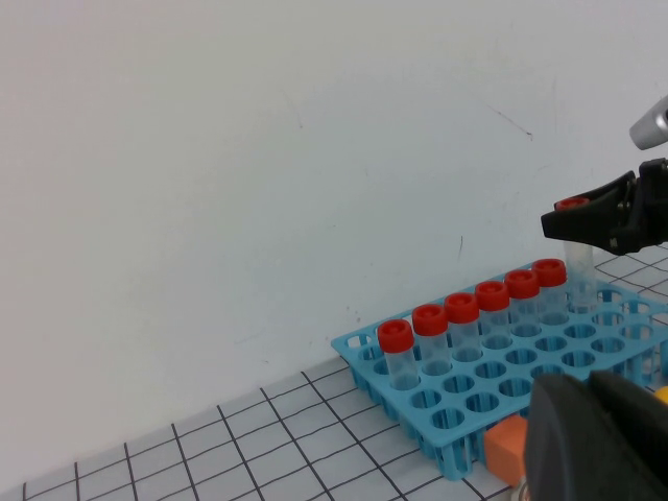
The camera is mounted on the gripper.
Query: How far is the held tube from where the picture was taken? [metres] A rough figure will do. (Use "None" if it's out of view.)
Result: From the lens, the held tube is about 0.59 meters away.
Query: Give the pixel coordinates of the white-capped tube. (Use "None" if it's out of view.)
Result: None
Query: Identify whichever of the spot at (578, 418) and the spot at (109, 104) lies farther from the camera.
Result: Between the spot at (578, 418) and the spot at (109, 104), the object deeper in the scene is the spot at (109, 104).
